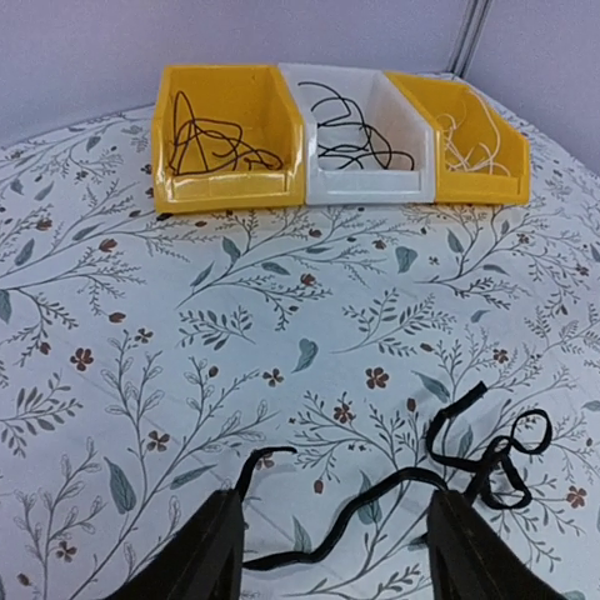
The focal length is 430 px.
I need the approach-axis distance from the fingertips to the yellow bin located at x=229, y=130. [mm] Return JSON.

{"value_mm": 391}

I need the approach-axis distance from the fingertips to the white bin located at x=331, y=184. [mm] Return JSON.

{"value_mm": 286}

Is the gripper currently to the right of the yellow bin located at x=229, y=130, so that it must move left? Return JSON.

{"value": true}

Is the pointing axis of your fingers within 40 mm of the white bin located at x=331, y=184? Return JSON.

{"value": true}

